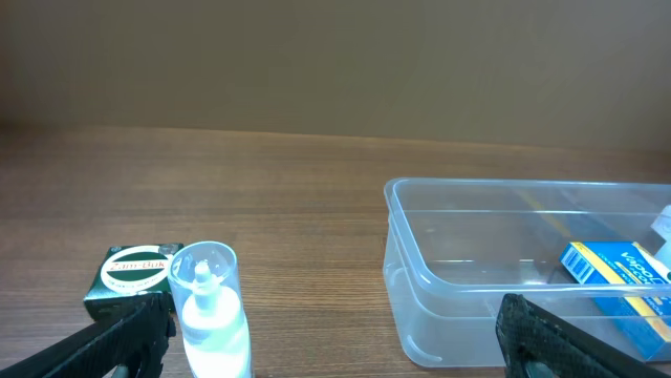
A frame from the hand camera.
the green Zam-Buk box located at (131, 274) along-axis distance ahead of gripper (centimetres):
15.0
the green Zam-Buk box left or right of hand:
left
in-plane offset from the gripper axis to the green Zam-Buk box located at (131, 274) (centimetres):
17.0 to the left; 11.4 down
